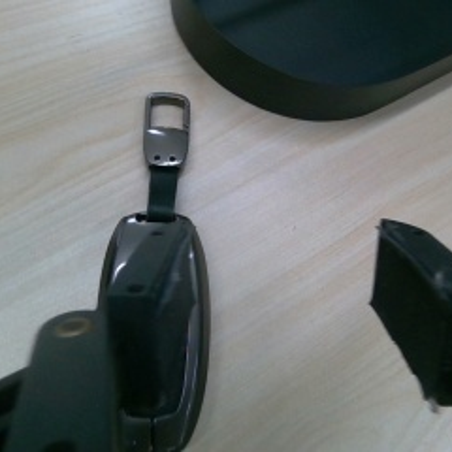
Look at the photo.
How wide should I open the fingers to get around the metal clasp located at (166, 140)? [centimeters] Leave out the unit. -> 2.0
